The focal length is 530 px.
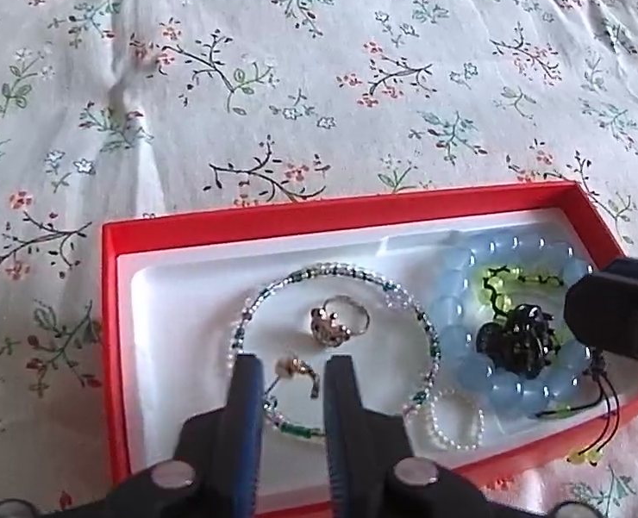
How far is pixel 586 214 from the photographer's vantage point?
0.19 metres

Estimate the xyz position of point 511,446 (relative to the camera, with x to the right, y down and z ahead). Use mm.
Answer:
(51, 50, 128)

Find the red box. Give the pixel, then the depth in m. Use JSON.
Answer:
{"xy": [112, 301], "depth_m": 0.141}

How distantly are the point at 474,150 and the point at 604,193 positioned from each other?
0.269 feet

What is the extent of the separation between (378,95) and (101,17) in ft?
0.55

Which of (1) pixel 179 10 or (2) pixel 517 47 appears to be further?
(2) pixel 517 47

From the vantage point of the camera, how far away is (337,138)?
0.26 metres

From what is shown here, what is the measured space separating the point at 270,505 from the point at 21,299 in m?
0.13

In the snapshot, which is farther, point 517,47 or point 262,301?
point 517,47

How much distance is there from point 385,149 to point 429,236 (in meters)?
0.09

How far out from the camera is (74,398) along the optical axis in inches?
6.55

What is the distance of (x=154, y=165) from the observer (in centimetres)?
23.3

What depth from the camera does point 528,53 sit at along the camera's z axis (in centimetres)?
32.5

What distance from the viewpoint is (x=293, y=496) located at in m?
0.13

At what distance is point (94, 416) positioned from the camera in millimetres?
165

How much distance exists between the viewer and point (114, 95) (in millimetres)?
256

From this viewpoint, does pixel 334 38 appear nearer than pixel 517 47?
Yes

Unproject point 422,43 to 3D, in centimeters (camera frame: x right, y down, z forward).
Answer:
(6.6, -13.4, 30.9)

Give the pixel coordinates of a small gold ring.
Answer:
(297,370)
